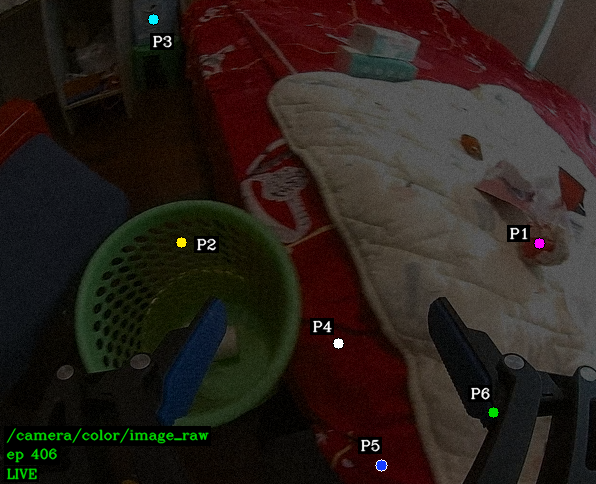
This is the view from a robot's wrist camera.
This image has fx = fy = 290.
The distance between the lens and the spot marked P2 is 39.5 centimeters.
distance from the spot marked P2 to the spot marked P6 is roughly 40.5 centimeters
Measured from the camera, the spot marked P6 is 5.3 centimeters away.
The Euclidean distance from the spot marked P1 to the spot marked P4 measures 22.6 centimeters.
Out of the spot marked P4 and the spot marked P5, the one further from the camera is the spot marked P4.
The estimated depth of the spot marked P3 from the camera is 103.2 centimeters.
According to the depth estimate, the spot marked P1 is 22.0 centimeters from the camera.
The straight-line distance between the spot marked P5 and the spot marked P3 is 174.4 centimeters.
